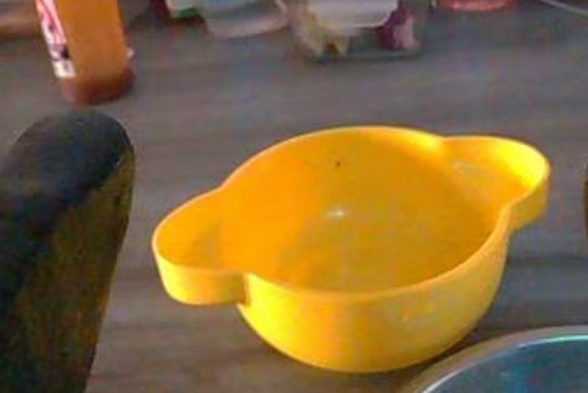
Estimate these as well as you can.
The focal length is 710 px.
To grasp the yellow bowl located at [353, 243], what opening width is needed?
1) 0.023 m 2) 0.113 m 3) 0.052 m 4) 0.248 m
2) 0.113 m
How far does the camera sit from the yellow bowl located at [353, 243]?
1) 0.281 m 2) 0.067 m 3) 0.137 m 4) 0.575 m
1) 0.281 m
